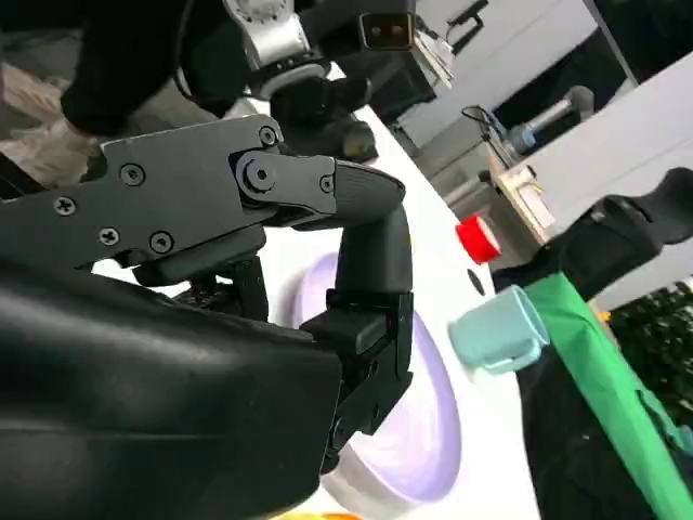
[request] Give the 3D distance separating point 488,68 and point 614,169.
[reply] 123.0 centimeters
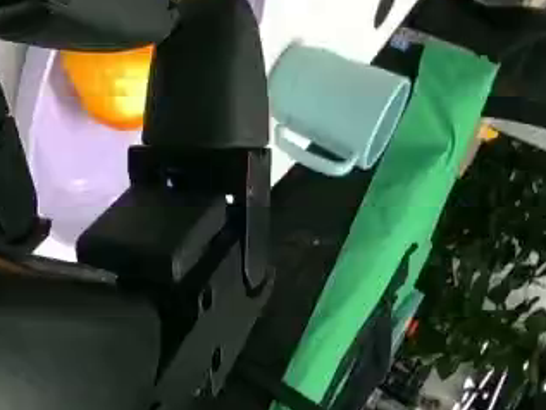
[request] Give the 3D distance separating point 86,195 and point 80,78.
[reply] 9.5 centimeters
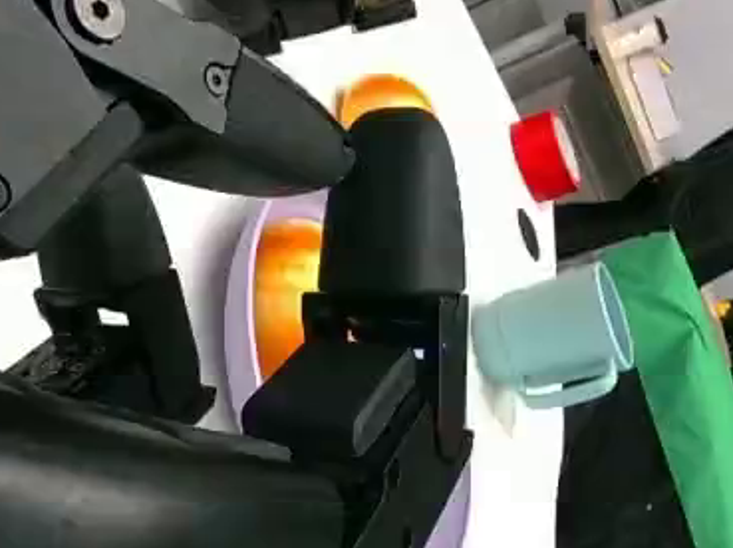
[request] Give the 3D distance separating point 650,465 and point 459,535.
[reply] 65.0 centimeters
